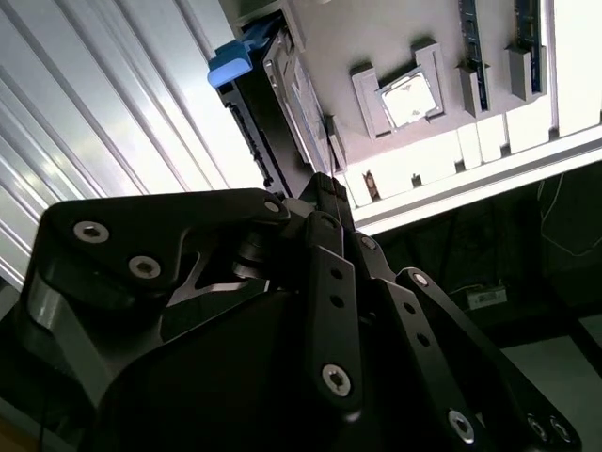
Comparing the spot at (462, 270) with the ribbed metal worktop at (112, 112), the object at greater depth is the spot at (462, 270).
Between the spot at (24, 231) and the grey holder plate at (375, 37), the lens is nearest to the grey holder plate at (375, 37).
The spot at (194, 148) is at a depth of 32.6 centimetres.
